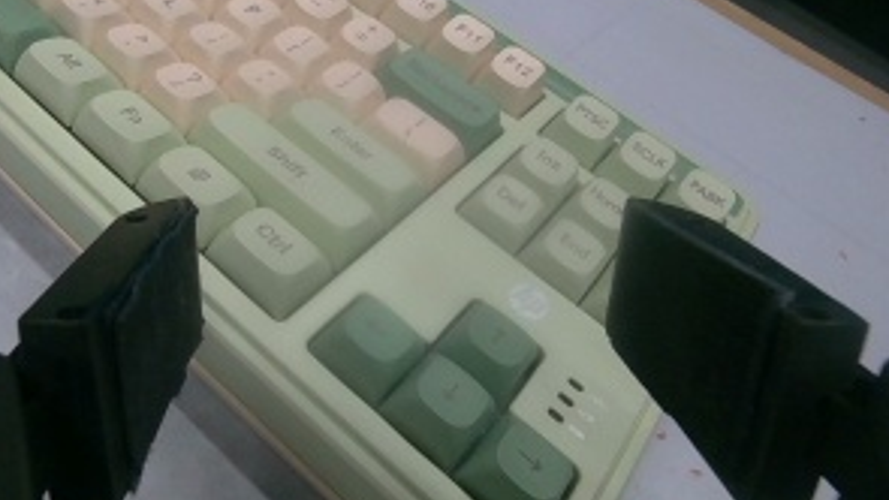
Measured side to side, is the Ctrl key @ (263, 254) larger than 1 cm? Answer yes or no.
Yes
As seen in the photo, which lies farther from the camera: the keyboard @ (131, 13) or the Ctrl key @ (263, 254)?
The keyboard
